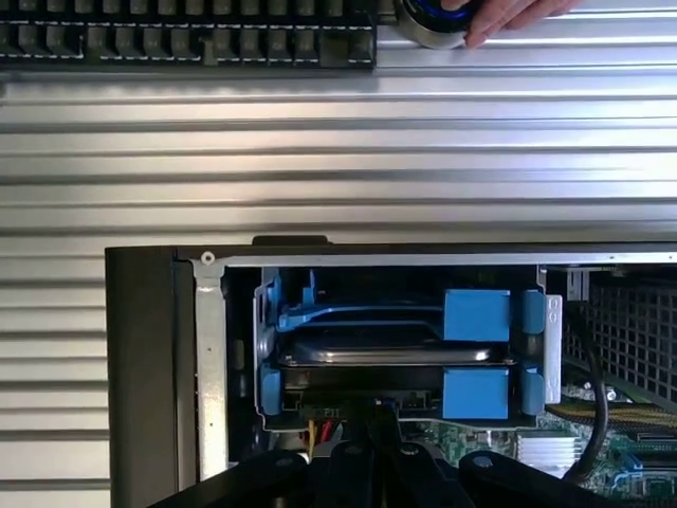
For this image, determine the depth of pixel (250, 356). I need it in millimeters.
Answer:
169 millimeters
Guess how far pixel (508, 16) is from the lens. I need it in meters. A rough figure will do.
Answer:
0.28 meters
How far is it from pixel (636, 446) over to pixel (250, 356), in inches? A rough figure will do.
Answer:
12 inches
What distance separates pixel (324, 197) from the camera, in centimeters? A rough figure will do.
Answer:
33 centimeters
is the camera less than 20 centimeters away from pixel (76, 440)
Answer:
No
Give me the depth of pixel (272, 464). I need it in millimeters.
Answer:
98 millimeters
